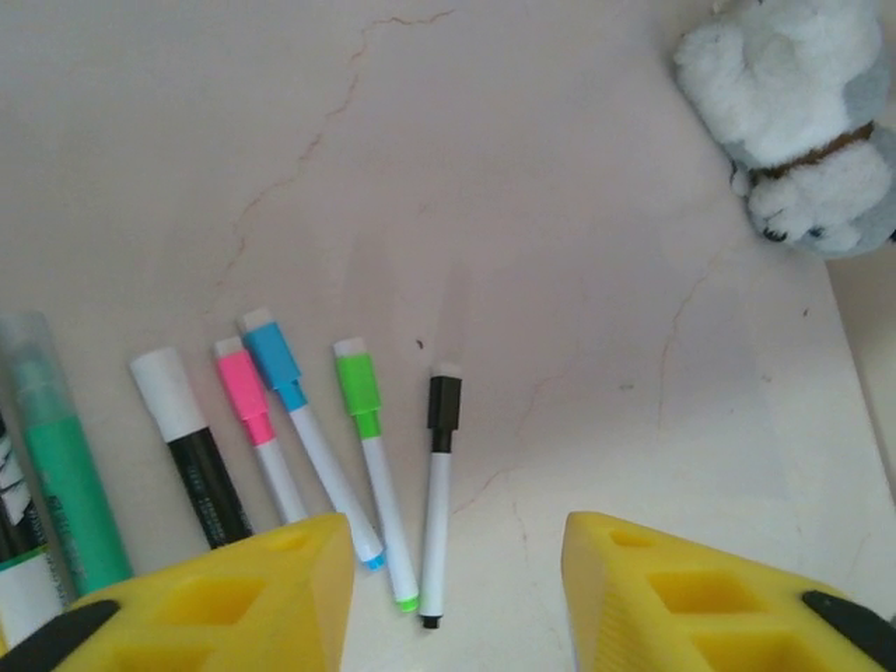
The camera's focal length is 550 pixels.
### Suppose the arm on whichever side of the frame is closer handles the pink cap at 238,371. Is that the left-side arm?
yes

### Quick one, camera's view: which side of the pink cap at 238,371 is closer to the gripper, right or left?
right

